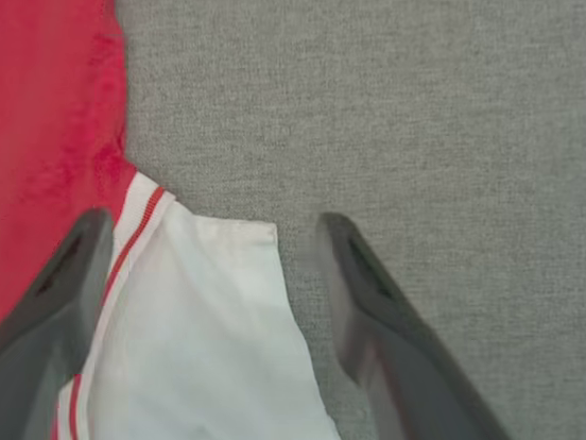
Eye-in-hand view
[INFO] the spot at pixel (202, 383) camera distance (centimeters): 19
[INFO] the spot at pixel (230, 276) → the spot at pixel (365, 201) length (centimeters): 6
[INFO] 3D dist the spot at pixel (226, 5) to the spot at pixel (436, 136) (centimeters): 9
[INFO] lens-to-spot at pixel (271, 292) distance (centimeters): 20
[INFO] range to the spot at pixel (524, 252) (centimeters): 21
[INFO] range to the spot at pixel (230, 276) (centimeters): 19
